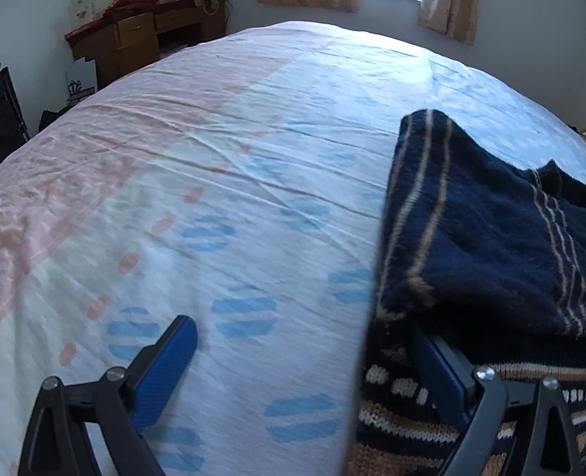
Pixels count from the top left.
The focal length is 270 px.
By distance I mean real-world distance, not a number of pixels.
The vector from the spot at (x=77, y=183) to the spot at (x=190, y=313) has a length of 0.166m.
The spot at (x=77, y=183) has a depth from the camera of 0.166m.
The spot at (x=139, y=54) has a depth from the camera of 1.079m.
Comparing the spot at (x=191, y=111) and the spot at (x=147, y=72), the smaller distance from the camera belongs to the spot at (x=191, y=111).
Going straight from the spot at (x=408, y=402) to the spot at (x=115, y=276) covers 0.156m.
In this image, the depth of the spot at (x=408, y=402) is roughly 0.086m.
In the real scene, the spot at (x=191, y=111) and the spot at (x=139, y=54) are separated by 1.489m, point to point.
